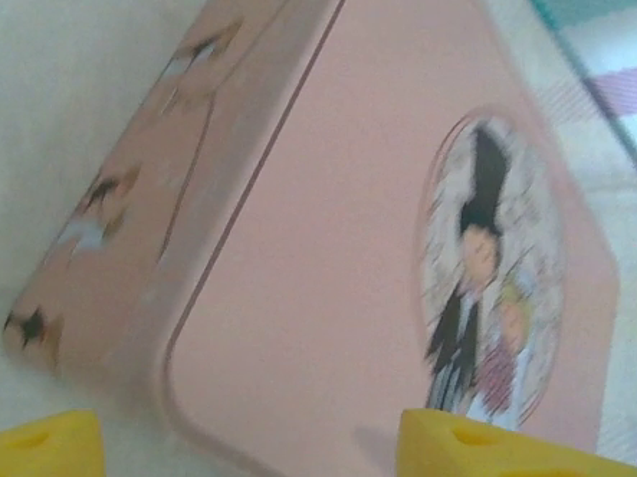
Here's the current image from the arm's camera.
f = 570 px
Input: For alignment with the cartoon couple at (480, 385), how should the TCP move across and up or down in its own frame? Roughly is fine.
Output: Aligning the claw with the cartoon couple at (480, 385) in the gripper's frame takes 8 cm to the right and 6 cm down.
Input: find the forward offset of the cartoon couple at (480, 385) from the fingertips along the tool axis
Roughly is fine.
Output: Only counting the approach direction, the cartoon couple at (480, 385) is forward of the fingertip plane by 8 cm.
